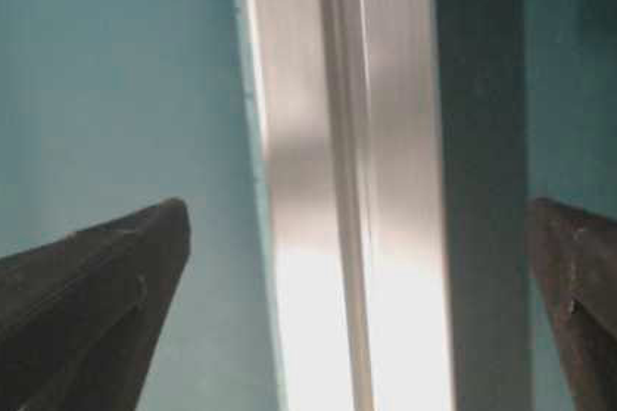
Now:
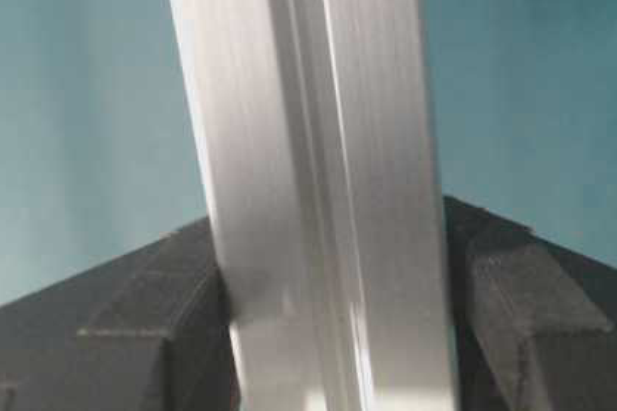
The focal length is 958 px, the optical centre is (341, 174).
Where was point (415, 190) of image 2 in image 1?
moved
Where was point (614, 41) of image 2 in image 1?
out of view
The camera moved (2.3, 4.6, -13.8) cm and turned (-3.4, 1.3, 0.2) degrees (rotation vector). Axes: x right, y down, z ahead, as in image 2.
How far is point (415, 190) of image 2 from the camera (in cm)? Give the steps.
Match in image 1: it moved, so can't triangulate
Estimated depth ≈ 11.3 cm
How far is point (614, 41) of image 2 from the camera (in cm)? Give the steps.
Match in image 1: out of view, so can't triangulate
Estimated depth ≈ 34.6 cm
